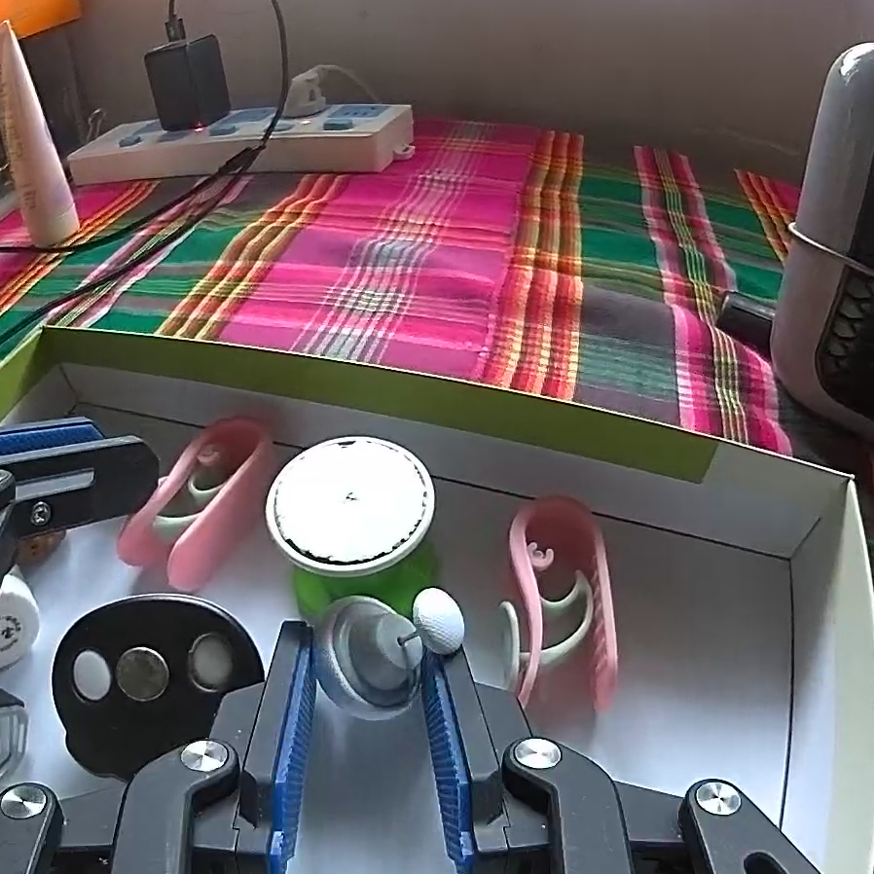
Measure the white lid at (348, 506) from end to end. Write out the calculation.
Physical size ≈ 3.3 cm
Edge pixels: (267, 506), (433, 506)
Size in the image = 433 − 267 = 166 px
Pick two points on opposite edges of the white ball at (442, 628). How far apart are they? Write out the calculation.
Physical size ≈ 1.3 cm
Edge pixels: (423, 591), (455, 651)
Size in the image = √((455 − 423)² + (651 − 591)²) = 68 px
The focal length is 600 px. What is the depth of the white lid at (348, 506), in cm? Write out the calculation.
Depth = focal length × physical size / size in the image = 600 × 3.3 / 166 = 11.9 cm
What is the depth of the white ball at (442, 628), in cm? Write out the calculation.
Depth = focal length × physical size / size in the image = 600 × 1.3 / 68 = 11.5 cm
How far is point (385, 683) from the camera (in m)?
0.110
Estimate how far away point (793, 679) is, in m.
0.111
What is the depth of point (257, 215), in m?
0.284
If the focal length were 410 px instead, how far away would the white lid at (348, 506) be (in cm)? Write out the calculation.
Depth = focal length × physical size / size in the image = 410 × 3.3 / 166 = 8.2 cm
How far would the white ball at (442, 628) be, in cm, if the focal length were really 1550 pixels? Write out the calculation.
Depth = focal length × physical size / size in the image = 1550 × 1.3 / 68 = 29.6 cm
